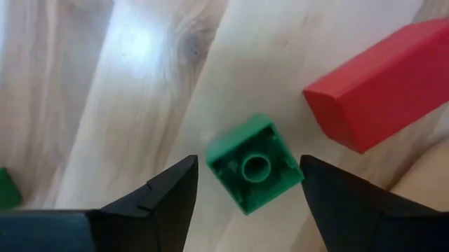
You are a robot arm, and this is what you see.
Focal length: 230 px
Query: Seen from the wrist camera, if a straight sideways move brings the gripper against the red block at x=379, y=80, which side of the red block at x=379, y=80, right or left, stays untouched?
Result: right
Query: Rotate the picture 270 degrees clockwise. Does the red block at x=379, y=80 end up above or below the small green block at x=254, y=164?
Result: above
